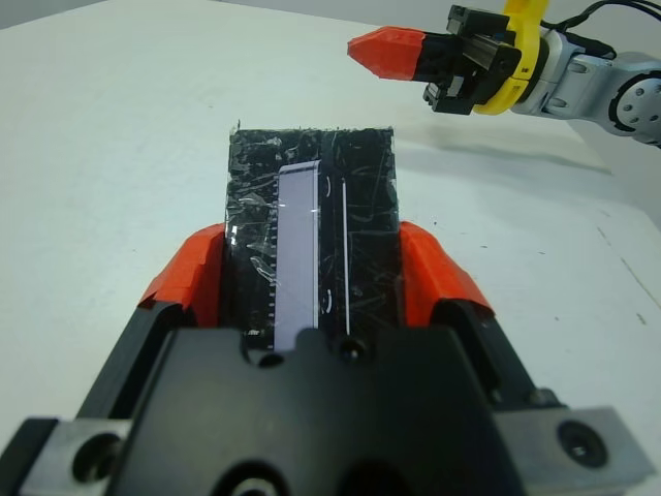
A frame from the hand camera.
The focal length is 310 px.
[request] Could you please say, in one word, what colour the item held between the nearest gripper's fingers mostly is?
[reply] Black
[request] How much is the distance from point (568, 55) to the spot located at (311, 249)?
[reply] Approx. 25.0 cm
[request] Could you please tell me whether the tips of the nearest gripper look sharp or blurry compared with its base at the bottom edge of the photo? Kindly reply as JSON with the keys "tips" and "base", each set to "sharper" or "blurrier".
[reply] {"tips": "sharper", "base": "blurrier"}
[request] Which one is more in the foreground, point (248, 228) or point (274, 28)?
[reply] Point (248, 228)
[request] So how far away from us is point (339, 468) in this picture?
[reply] Approx. 4.1 cm
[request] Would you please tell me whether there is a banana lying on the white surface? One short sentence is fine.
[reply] No, there is no banana on the white surface.
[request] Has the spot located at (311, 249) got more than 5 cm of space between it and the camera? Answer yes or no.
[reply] Yes
